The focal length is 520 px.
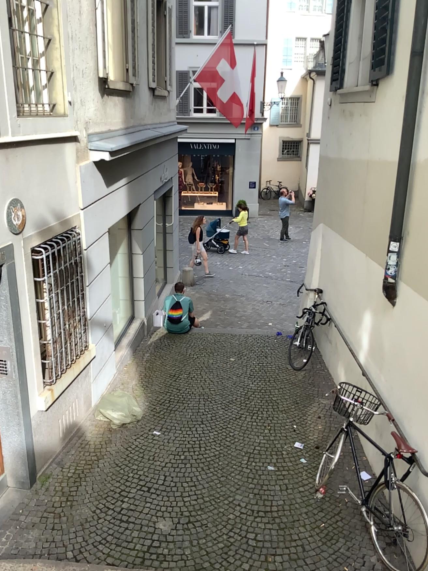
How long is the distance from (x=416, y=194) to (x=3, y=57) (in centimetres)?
340

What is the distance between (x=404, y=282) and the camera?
4.59m

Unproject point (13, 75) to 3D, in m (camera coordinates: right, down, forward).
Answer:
(-1.73, -1.81, 4.46)

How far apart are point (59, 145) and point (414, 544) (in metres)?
4.42

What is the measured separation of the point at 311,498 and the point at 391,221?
8.59ft

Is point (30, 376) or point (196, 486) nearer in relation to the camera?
point (30, 376)

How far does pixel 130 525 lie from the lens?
436 cm

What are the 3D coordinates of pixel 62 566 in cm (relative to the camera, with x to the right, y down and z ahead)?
(-111, 206, 377)

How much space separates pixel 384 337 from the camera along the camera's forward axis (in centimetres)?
482

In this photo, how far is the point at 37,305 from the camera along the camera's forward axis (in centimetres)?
455

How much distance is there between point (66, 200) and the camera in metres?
4.94

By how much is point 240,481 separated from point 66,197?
319 cm

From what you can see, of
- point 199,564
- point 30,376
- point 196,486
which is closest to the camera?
point 199,564

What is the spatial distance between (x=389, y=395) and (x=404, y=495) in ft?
2.78

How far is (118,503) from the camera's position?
464cm

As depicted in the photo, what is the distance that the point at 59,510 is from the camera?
453cm

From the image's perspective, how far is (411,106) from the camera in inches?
168

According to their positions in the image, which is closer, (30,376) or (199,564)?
(199,564)

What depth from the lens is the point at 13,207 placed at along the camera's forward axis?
3.92 meters

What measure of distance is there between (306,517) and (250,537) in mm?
573

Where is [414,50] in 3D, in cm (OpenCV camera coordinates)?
(162, -190, 423)

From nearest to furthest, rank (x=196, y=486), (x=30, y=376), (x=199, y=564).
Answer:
(x=199, y=564) → (x=30, y=376) → (x=196, y=486)
